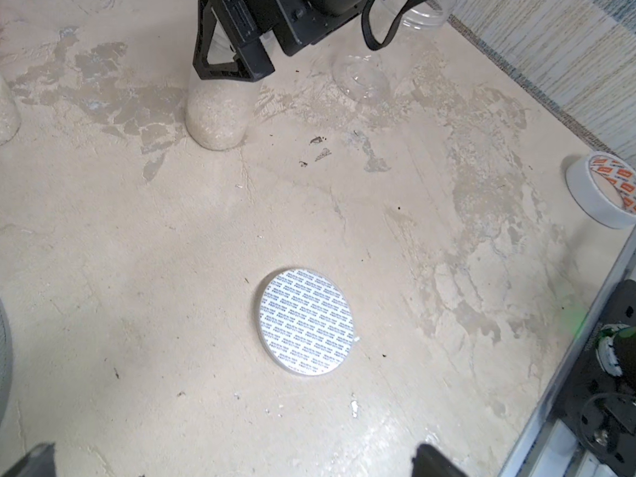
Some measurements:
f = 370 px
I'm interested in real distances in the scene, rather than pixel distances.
Work out how far point x=5, y=221 is from point x=359, y=458.
32.2 centimeters

Which is closer to where the photo was taken from, point x=140, y=191 or point x=365, y=261?
point x=140, y=191

depth of point x=561, y=39
59.7 centimeters

